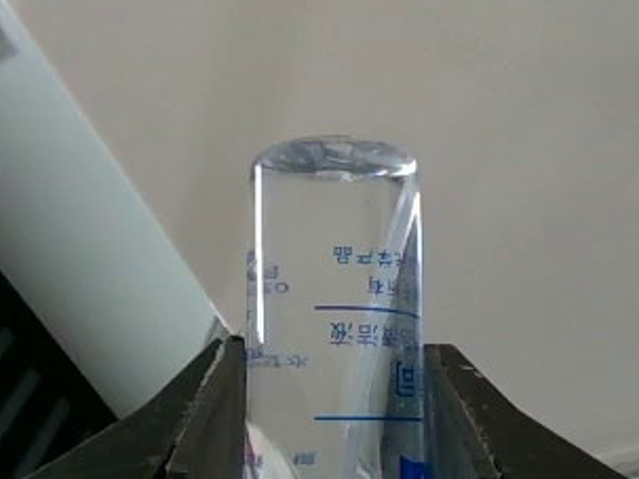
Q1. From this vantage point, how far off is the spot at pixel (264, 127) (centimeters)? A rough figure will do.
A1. 71

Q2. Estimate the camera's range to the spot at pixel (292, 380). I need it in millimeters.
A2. 138

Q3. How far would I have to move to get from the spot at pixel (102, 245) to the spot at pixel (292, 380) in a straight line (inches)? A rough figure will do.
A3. 93

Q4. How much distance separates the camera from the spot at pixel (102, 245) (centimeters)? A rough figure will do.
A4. 242

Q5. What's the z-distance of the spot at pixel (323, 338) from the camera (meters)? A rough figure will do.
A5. 0.14

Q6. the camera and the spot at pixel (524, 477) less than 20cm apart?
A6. yes

